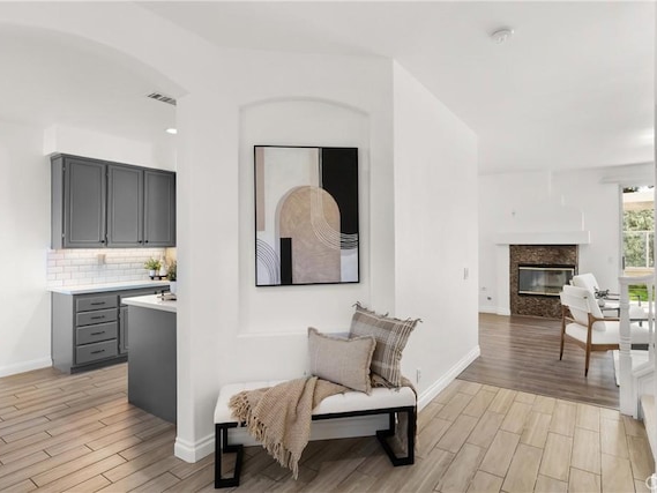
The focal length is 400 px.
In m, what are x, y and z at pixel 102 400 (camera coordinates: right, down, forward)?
(-1.97, 1.34, 3.50)

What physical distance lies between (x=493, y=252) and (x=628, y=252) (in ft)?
7.22

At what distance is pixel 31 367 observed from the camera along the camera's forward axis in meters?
4.38

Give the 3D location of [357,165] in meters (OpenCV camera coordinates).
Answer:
(0.21, -0.58, 2.82)

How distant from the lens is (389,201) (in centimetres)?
282

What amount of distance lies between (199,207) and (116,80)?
1.61 metres

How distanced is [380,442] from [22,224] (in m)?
4.31

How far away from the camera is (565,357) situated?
15.1ft

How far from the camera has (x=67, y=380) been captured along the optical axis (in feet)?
13.3

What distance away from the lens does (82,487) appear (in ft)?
7.23

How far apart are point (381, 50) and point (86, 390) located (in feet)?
12.8

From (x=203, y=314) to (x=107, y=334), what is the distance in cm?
263

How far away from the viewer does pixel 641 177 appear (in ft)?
21.1

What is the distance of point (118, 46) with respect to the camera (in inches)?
85.9

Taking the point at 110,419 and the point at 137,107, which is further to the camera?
the point at 137,107

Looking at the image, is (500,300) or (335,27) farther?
(500,300)

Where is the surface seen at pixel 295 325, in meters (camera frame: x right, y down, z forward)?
(-0.23, 0.55, 2.78)

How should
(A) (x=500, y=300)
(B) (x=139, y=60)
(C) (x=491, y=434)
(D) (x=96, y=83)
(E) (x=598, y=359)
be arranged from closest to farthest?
(B) (x=139, y=60)
(C) (x=491, y=434)
(D) (x=96, y=83)
(E) (x=598, y=359)
(A) (x=500, y=300)

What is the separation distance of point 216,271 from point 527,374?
332cm

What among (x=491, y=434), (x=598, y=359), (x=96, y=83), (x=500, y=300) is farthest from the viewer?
(x=500, y=300)

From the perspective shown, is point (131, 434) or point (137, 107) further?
point (137, 107)

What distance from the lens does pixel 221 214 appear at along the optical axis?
102 inches

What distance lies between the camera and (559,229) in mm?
6979
